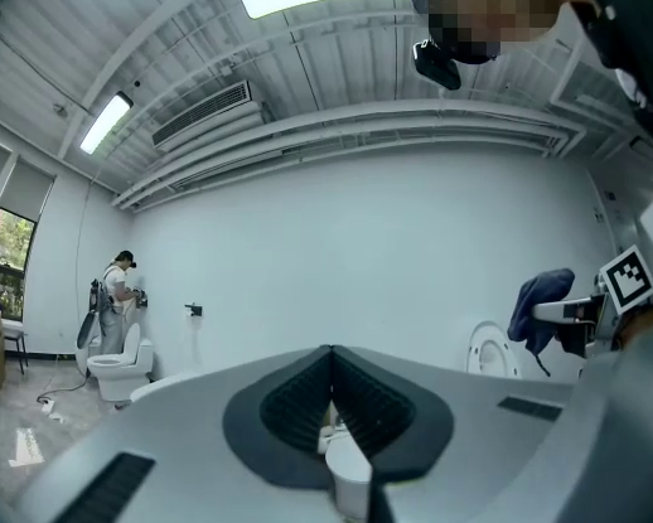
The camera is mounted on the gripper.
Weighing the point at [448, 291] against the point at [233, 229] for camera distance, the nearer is the point at [448, 291].
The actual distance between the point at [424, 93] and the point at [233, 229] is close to 7.2 feet.
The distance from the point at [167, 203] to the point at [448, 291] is 11.5 feet.
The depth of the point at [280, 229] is 5.3 feet.
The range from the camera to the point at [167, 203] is 7.3 feet.
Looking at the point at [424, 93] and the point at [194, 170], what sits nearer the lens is the point at [424, 93].
